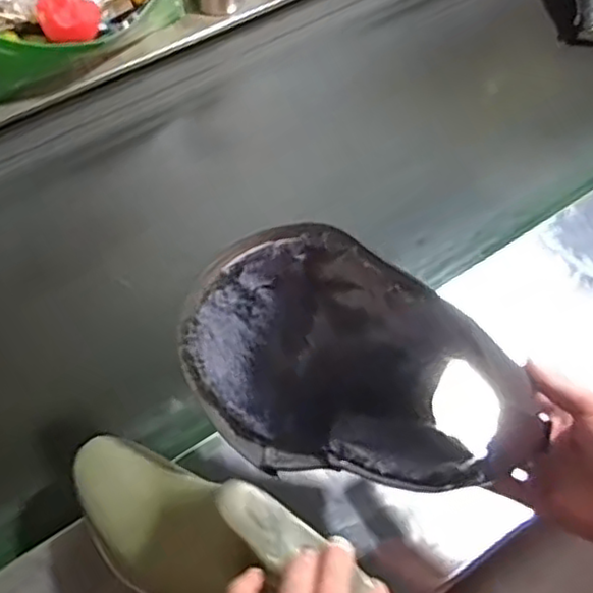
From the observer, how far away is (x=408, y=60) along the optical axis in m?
1.126

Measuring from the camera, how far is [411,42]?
1124 mm

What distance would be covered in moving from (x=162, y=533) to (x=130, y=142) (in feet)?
2.065

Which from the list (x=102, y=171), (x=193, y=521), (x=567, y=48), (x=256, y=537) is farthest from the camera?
(x=567, y=48)

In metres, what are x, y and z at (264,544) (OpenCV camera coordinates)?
(-0.023, 0.163, 0.464)

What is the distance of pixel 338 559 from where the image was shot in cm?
45.9

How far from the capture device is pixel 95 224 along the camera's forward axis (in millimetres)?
961

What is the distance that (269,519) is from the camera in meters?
0.478

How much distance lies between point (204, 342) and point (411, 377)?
0.172 meters

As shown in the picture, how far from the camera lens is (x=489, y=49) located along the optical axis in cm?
112.8

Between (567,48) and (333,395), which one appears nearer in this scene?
(333,395)

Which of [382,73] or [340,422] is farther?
[382,73]

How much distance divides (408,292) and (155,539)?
268 mm

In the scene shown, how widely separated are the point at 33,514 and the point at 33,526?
11mm

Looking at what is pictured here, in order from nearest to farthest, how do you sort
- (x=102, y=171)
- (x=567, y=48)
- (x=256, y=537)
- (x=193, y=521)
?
(x=256, y=537)
(x=193, y=521)
(x=102, y=171)
(x=567, y=48)

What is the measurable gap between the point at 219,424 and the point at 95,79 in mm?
573

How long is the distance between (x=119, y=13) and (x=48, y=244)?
0.319 meters

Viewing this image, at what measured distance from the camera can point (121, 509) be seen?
54.5cm

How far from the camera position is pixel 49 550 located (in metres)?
0.587

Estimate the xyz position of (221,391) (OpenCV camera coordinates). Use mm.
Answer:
(-62, 77, 568)

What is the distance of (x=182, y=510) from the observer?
0.526 meters

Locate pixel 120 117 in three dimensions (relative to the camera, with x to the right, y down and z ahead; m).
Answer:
(-0.252, -0.255, 0.974)
